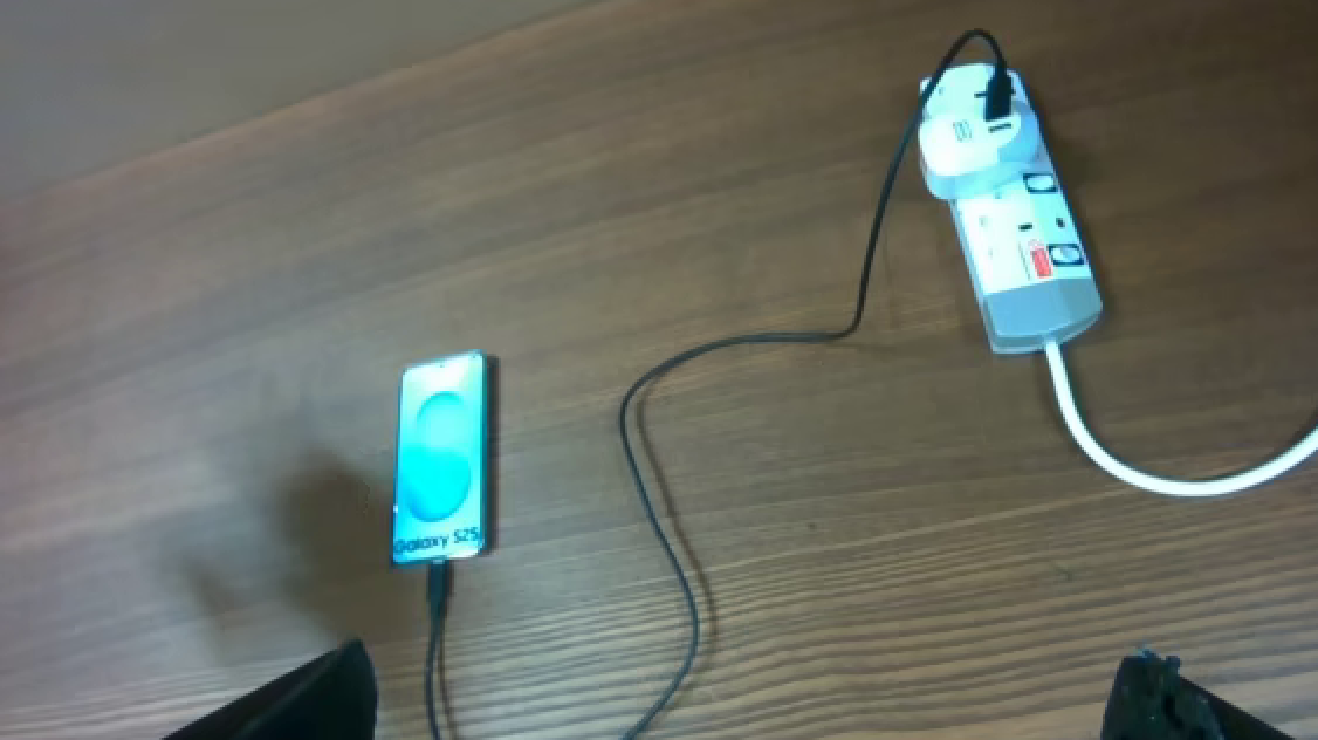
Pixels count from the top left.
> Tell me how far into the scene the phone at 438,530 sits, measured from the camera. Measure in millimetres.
Approx. 501 mm.
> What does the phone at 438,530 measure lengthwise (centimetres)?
Approx. 14.4 cm.
